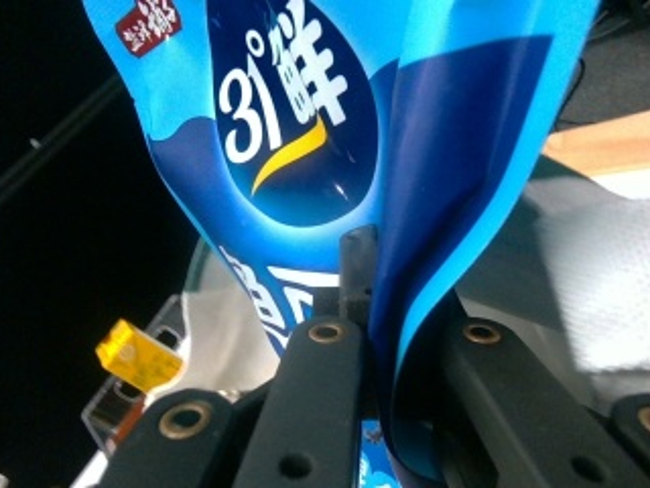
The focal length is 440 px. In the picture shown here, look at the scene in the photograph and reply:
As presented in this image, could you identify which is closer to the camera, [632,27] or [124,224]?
[124,224]

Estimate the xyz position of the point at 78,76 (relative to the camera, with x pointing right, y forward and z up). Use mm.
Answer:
(-627, 1129, 427)

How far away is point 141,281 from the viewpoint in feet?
4.00

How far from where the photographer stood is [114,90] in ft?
3.80

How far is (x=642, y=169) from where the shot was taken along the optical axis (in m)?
0.31

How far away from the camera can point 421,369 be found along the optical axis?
80 millimetres

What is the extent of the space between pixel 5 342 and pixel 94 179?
44.3cm

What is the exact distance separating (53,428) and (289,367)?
134.0cm

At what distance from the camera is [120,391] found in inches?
18.75

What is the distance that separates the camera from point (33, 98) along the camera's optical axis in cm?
108.0

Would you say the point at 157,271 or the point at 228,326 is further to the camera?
the point at 157,271

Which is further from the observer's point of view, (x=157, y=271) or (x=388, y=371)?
(x=157, y=271)

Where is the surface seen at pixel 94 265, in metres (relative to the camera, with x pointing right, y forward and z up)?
(-0.598, 1.155, -0.055)

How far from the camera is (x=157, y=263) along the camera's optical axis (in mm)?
1239

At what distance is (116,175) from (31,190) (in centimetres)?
19.5

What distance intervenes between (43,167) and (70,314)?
37.0 cm

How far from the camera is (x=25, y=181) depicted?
3.489 feet
